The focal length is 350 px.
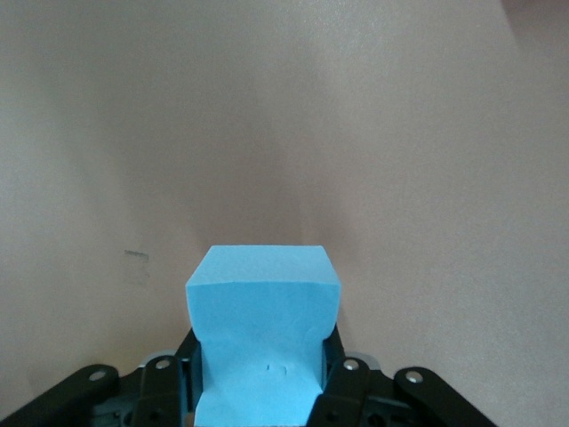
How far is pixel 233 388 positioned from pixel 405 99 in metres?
0.184

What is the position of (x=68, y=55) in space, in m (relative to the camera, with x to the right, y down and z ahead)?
(-0.162, -0.120, 0.254)

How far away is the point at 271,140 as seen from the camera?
22.8 centimetres

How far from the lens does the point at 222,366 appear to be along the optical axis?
0.131m

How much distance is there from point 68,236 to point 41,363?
108 mm

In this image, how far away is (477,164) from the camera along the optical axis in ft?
0.671

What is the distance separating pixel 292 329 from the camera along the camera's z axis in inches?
5.12

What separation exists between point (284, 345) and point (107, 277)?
7.34 inches

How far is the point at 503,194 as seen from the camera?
0.203 meters

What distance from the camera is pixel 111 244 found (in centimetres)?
25.6

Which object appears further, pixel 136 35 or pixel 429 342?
pixel 136 35

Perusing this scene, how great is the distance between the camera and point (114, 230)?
0.838 ft

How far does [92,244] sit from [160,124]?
105 millimetres

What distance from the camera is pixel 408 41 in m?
0.208

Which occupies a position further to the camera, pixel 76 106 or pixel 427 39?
pixel 76 106

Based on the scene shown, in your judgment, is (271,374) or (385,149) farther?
(385,149)

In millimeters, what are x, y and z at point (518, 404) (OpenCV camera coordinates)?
(141, 114, 208)

